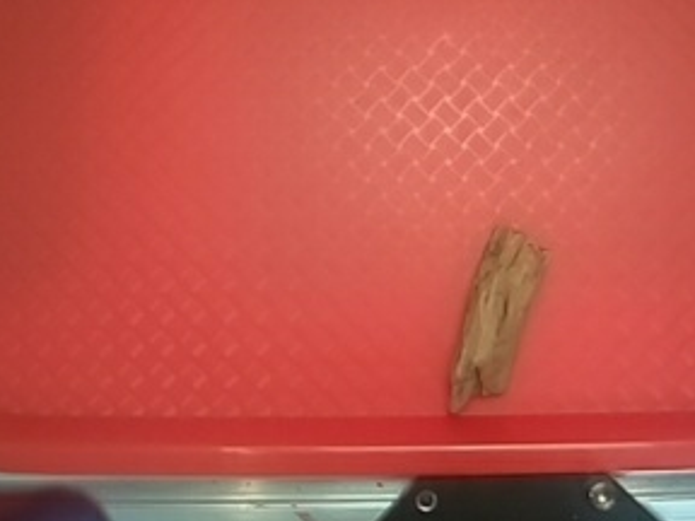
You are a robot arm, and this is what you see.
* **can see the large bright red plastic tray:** YES
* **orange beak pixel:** no orange beak in view
